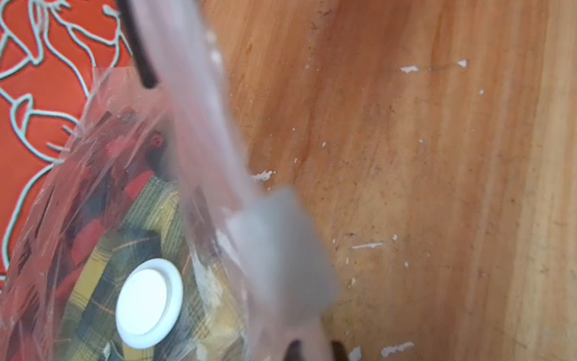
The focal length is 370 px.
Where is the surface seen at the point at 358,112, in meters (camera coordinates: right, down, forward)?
(0.048, -0.043, 0.242)

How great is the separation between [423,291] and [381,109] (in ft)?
0.34

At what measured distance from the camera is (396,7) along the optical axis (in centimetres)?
24.1

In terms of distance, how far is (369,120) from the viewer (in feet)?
0.77

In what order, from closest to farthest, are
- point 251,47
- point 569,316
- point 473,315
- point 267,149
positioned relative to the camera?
point 569,316, point 473,315, point 267,149, point 251,47

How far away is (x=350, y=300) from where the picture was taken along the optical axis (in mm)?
213

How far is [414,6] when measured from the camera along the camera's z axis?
0.754 feet

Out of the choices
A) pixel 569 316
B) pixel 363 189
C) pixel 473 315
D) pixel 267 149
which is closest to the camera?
pixel 569 316

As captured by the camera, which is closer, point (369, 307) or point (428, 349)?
point (428, 349)

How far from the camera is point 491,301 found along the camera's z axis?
0.16 meters

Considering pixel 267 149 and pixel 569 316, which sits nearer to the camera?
pixel 569 316

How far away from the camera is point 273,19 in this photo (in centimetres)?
34.1

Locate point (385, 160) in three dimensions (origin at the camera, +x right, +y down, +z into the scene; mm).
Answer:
(59, -12, 217)

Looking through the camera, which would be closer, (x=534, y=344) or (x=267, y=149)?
(x=534, y=344)

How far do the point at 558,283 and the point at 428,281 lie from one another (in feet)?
0.18

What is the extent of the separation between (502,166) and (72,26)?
621mm

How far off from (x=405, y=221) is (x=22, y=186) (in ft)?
1.85

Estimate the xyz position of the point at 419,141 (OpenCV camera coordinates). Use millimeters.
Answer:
(75, -21, 205)

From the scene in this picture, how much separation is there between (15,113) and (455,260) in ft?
1.96

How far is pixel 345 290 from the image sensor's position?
21.6 centimetres

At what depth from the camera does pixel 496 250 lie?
16.4 cm

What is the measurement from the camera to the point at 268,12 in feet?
1.15

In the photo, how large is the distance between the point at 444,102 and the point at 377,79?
0.169 ft
